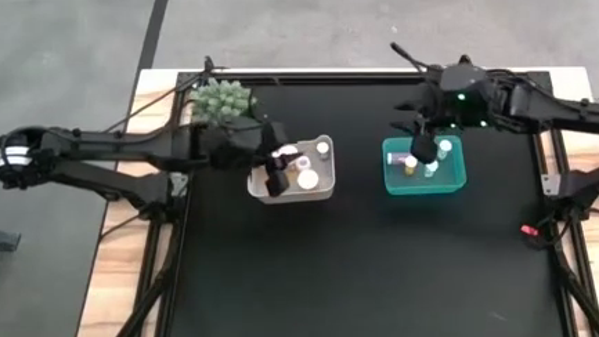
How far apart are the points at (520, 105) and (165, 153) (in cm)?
58.7
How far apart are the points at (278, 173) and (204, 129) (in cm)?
15.7
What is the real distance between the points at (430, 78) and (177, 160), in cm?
47.7
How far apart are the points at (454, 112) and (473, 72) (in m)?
0.095
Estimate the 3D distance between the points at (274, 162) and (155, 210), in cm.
28.4
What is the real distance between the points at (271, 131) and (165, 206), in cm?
31.1
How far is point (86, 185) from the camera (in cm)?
80.4
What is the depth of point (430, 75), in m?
0.840
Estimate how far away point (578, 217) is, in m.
0.935
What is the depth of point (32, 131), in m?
0.721
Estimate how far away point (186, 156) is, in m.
0.736
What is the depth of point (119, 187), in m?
0.849
